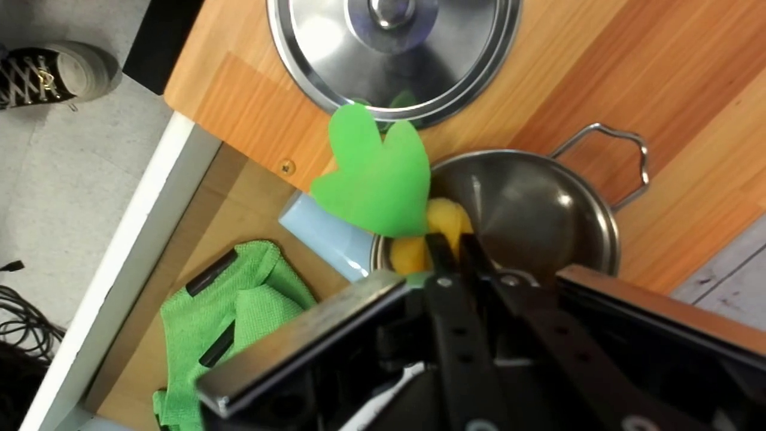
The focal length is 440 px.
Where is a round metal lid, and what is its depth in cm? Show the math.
Position in the image: (405, 55)
Endpoints: (284, 63), (501, 63)
Size in pixels = 501 − 284 = 217 px
Real size ≈ 8.9 cm
Distance from the camera = focal length × real size / size in pixels = 440 × 8.9 / 217 = 18.0 cm
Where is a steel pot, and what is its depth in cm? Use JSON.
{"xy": [541, 214], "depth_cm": 17.8}
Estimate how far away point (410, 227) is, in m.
0.17
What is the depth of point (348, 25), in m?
0.18
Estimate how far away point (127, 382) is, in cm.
37.5
